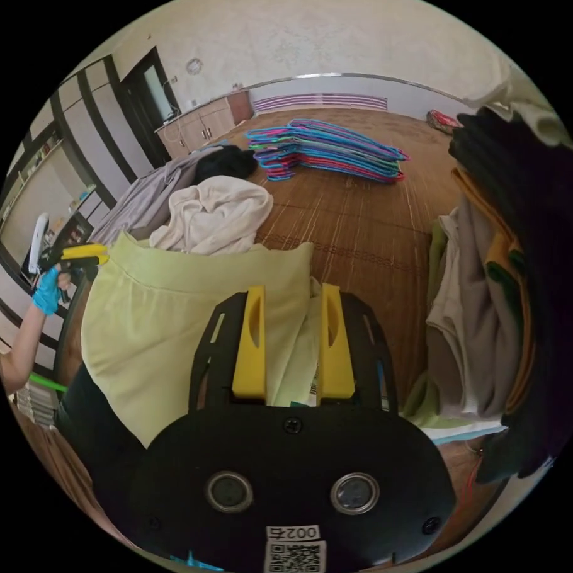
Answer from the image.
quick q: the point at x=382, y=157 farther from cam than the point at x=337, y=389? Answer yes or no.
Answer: yes
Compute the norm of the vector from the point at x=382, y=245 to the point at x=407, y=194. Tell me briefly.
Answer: Roughly 0.205 m in a straight line.
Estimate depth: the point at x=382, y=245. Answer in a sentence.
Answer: I'd say 0.263 m.
